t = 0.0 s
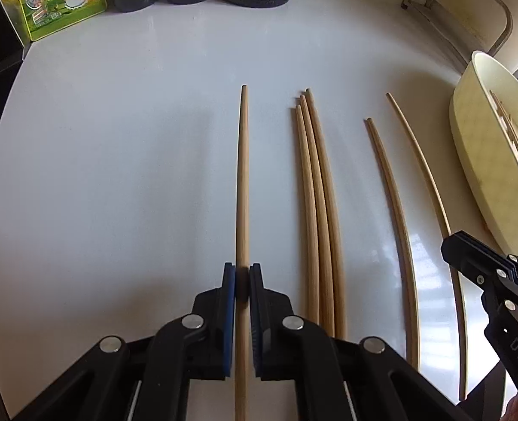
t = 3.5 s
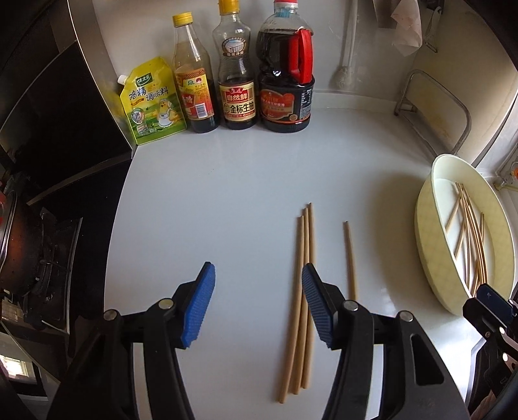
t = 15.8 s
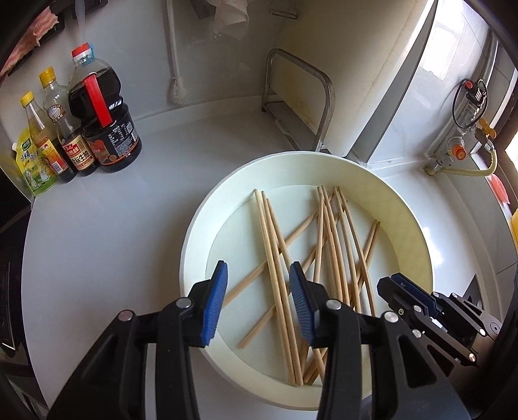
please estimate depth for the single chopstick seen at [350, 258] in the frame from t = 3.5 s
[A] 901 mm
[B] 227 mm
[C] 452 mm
[B] 227 mm
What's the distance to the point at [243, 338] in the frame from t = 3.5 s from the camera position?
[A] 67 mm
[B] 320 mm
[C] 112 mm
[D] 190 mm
[D] 190 mm
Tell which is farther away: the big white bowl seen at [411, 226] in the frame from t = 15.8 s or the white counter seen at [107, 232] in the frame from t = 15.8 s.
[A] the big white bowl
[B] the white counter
[B] the white counter
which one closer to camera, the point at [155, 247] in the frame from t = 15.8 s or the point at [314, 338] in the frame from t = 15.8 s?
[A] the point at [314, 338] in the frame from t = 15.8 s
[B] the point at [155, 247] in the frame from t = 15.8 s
[A] the point at [314, 338] in the frame from t = 15.8 s
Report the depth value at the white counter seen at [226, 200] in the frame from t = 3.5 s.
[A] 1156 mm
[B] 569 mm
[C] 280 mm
[C] 280 mm
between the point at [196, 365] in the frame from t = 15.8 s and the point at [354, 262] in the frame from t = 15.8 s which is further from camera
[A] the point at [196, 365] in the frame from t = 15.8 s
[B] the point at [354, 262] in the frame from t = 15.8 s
[B] the point at [354, 262] in the frame from t = 15.8 s
